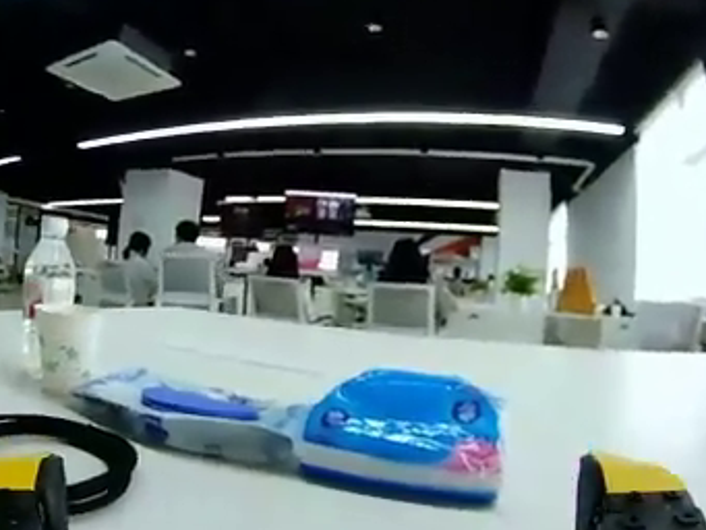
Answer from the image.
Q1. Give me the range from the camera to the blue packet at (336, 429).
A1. 0.9 feet

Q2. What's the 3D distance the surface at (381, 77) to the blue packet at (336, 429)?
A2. 13.1 feet

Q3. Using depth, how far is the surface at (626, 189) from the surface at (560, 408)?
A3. 14.9 feet

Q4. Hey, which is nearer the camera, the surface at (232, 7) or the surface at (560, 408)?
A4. the surface at (560, 408)

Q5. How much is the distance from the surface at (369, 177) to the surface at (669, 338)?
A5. 12.9 feet

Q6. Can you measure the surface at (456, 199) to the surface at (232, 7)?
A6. 11.3 feet

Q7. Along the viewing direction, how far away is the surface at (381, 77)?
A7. 12.6 feet

